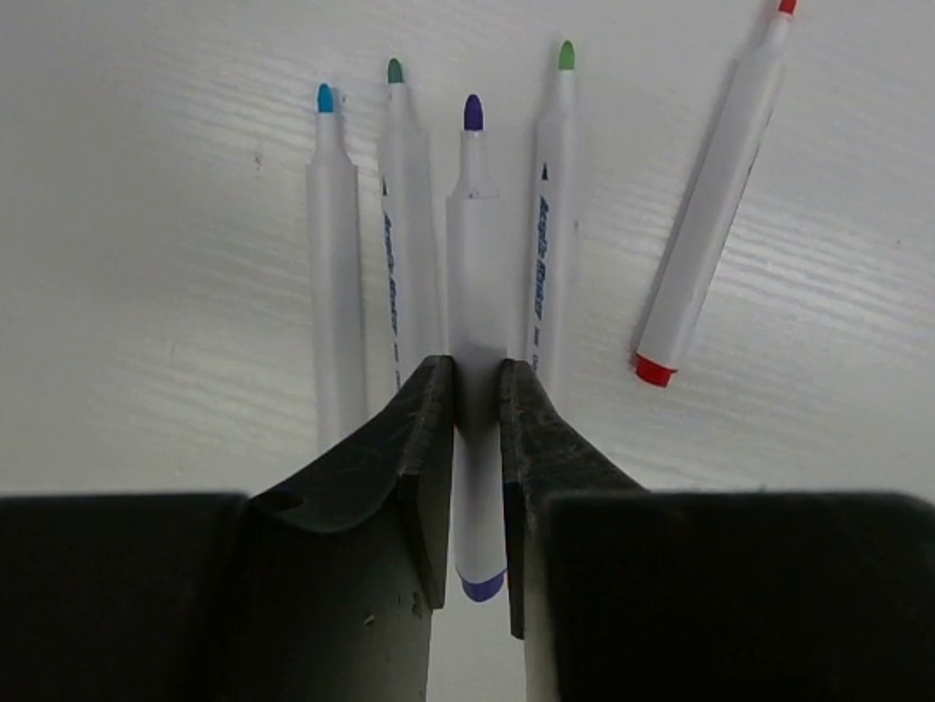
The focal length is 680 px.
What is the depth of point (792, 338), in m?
0.200
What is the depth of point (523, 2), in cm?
17.8
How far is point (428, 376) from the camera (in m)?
0.129
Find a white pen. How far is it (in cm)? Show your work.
Position in the image: (747, 111)
Endpoints: (697, 177), (743, 193)
Apparent span = sqrt((743 - 697)^2 + (193 - 177)^2) = 49 px
Actual span ≈ 1.3 cm
Distance from the camera = focal length * actual span / apparent span = 680 * 1.3 / 49 = 18.0 cm
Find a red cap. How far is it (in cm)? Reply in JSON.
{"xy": [647, 369], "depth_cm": 19.5}
